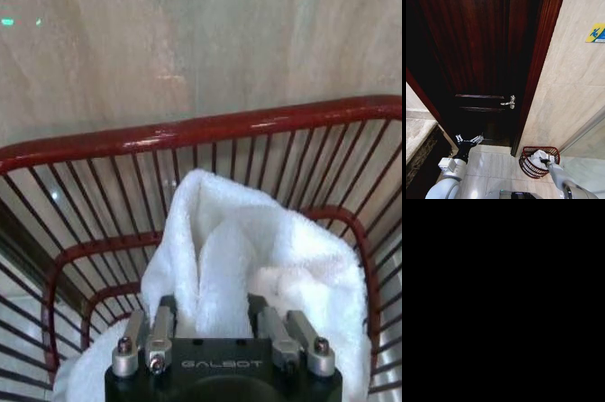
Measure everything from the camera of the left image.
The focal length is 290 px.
1. Which is nearest the camera out of the hamper at (176, 137) and the spot at (302, 136)?
[1] the hamper at (176, 137)
[2] the spot at (302, 136)
[1]
2. If I'm looking through this camera, how far away is the spot at (100, 169)?
[1] 46.0 centimeters
[2] 29.3 centimeters
[3] 18.7 centimeters
[4] 11.9 centimeters
[2]
3. what depth is the spot at (8, 122) at
[1] 14.8 centimeters
[2] 26.2 centimeters
[3] 8.4 centimeters
[2]
4. From the camera, how far is the spot at (238, 21)?
[1] 21.9 centimeters
[2] 7.8 centimeters
[3] 13.1 centimeters
[1]
5. The spot at (74, 178) — depth?
[1] 19.1 centimeters
[2] 28.5 centimeters
[3] 12.8 centimeters
[4] 42.6 centimeters
[2]
